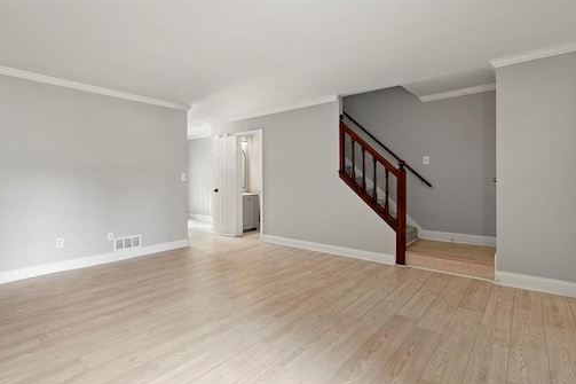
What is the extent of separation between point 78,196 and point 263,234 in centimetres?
331

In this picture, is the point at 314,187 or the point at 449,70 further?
the point at 314,187

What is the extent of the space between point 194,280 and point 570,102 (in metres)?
4.67

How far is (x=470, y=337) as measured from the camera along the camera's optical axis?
246 centimetres

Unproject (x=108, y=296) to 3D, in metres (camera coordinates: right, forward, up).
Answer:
(-1.97, 3.05, -1.13)

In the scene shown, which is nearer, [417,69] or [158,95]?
[417,69]

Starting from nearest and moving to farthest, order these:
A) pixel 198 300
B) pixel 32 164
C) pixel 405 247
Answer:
pixel 198 300
pixel 32 164
pixel 405 247

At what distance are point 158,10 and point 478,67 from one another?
3.77 meters

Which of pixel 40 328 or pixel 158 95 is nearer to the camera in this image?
pixel 40 328

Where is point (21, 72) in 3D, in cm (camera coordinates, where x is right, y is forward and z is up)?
(-341, 339, 152)

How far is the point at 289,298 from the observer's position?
10.2 ft

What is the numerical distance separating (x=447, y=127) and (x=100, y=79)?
5.45 metres

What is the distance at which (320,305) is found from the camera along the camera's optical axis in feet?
9.75

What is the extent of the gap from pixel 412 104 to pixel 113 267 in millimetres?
5600

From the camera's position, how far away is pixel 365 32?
9.12 ft

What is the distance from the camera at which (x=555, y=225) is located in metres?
3.40

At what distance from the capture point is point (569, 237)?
132 inches

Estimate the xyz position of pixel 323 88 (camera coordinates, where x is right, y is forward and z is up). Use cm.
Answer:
(53, 455, 162)

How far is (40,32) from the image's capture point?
2.50 m

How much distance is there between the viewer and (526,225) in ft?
11.6

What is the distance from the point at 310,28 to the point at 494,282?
3.57 metres

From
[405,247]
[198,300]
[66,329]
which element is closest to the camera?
[66,329]

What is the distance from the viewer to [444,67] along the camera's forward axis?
3801mm
